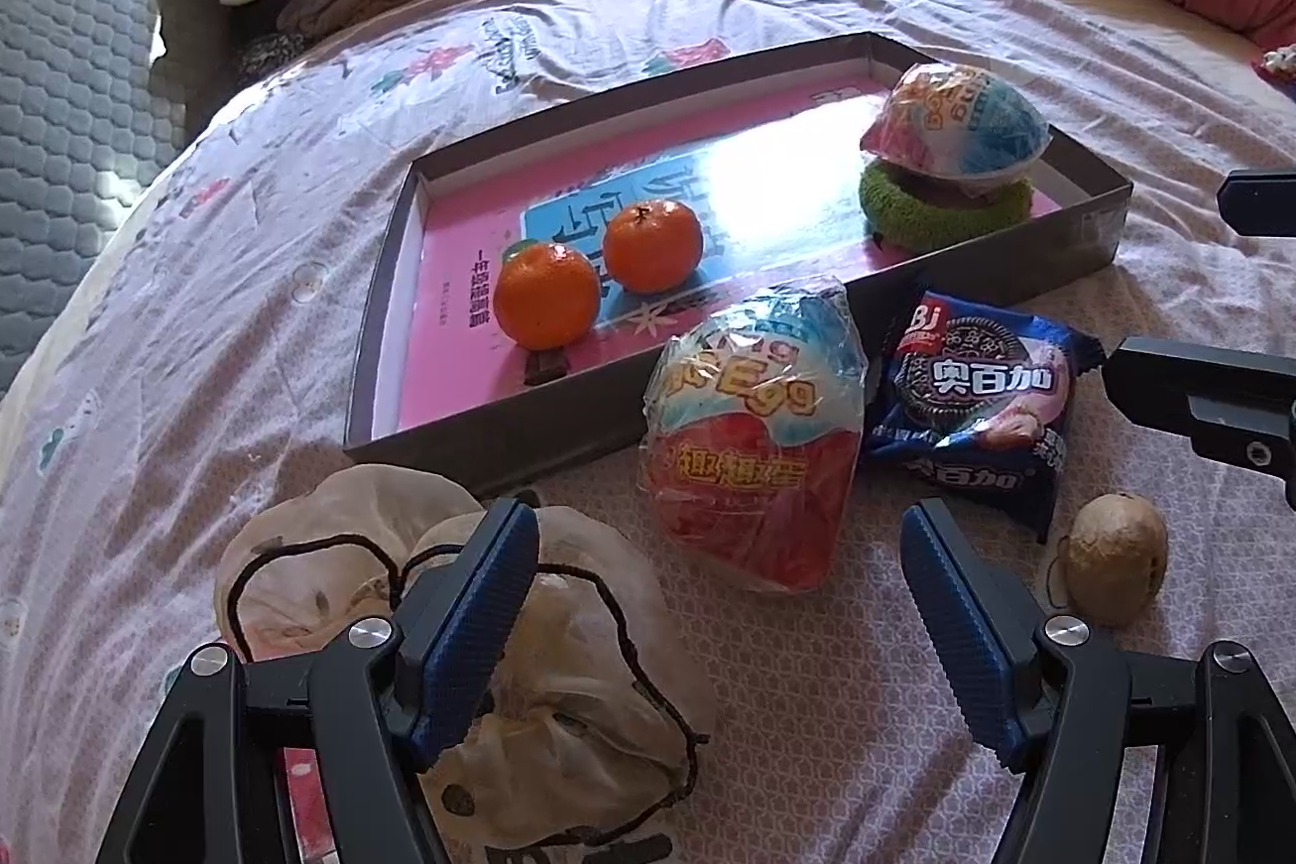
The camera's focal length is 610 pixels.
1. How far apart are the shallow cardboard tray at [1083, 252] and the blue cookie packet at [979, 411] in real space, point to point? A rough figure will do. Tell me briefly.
approx 11 centimetres
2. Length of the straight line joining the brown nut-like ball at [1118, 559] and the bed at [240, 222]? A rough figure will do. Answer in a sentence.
They're about 57 centimetres apart.
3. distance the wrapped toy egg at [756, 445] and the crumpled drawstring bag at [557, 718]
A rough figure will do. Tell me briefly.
Looks like 7 centimetres.
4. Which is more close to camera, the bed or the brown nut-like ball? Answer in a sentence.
The nearer one is the brown nut-like ball.
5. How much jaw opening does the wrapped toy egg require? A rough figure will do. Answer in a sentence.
I'd put it at 5 centimetres.
